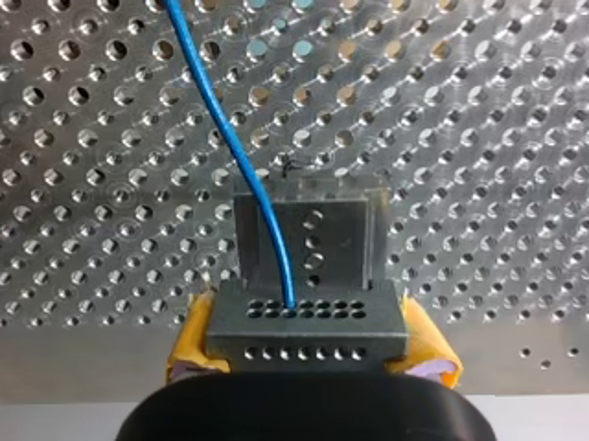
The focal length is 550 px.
The spot at (547, 298) sits 319 millimeters from the camera.
The distance between the lens and the spot at (536, 395) is 363 millimeters.
Along the camera's viewing axis, the spot at (564, 136) is 268 millimeters out.
Measured from the camera, the spot at (496, 204) is 288 millimeters away.
Along the camera's viewing axis, the spot at (144, 350) is 330 millimeters out.
The distance separating the spot at (144, 350) and the spot at (536, 395) is roughly 254 millimeters.
Along the camera's viewing axis, the spot at (554, 267) is 308 millimeters out.
The camera sees the spot at (350, 168) at a depth of 273 millimeters.
